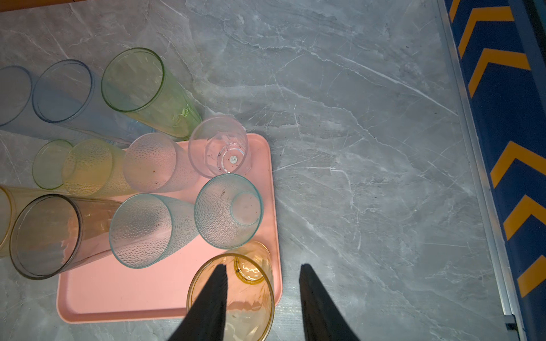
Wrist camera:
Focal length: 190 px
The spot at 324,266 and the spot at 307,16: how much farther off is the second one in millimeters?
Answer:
approximately 87 mm
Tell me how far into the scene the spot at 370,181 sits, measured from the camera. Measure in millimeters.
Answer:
approximately 324 mm
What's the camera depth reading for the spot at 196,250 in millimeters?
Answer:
approximately 327 mm
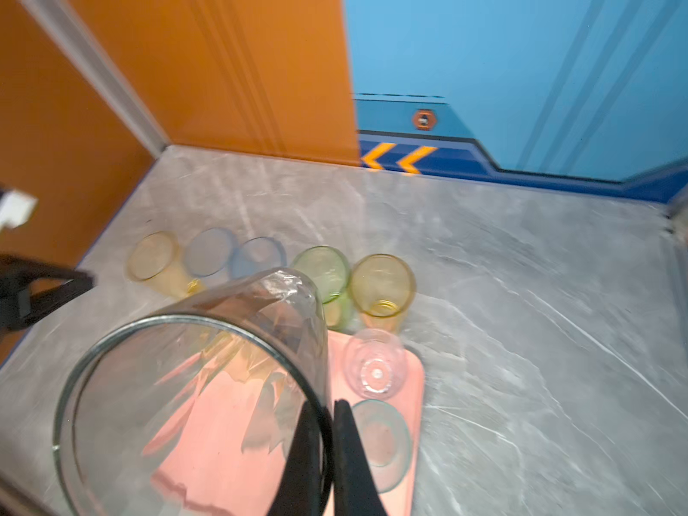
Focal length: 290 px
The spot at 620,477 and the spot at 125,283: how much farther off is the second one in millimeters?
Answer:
approximately 241 mm
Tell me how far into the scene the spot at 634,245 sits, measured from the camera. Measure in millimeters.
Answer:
approximately 492 mm
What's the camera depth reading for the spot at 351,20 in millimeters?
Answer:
approximately 444 mm
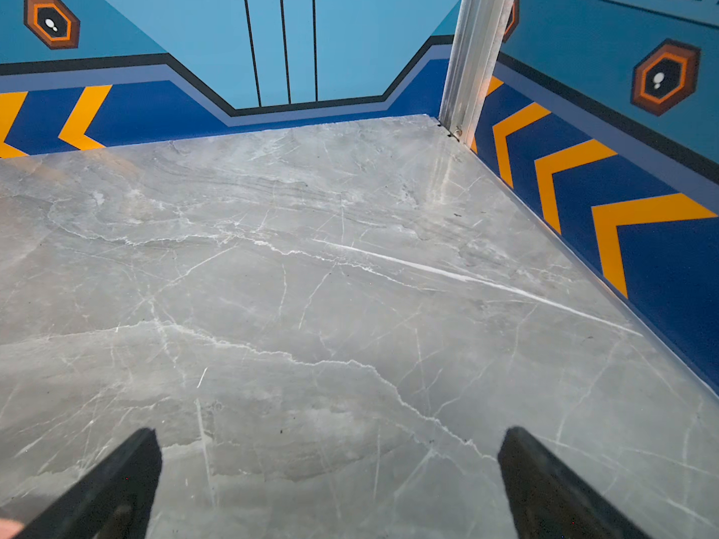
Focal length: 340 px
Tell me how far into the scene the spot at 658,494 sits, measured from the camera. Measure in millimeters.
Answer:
approximately 175 mm
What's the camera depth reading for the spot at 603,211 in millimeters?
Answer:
approximately 324 mm
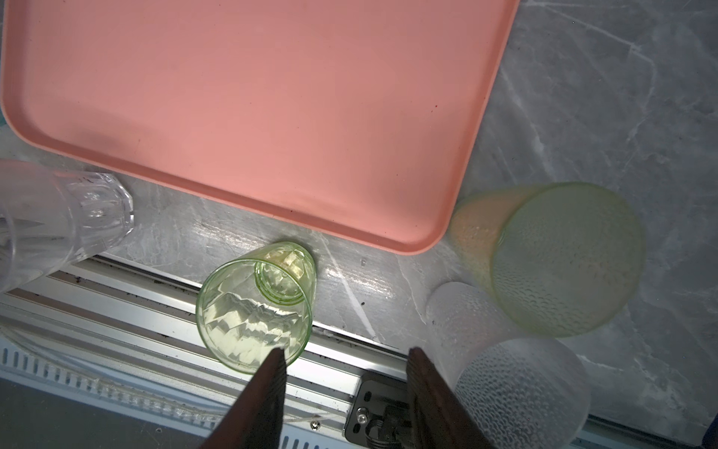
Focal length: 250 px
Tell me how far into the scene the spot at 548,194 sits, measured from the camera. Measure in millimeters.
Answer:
approximately 123 mm
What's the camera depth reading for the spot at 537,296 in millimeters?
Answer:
approximately 131 mm
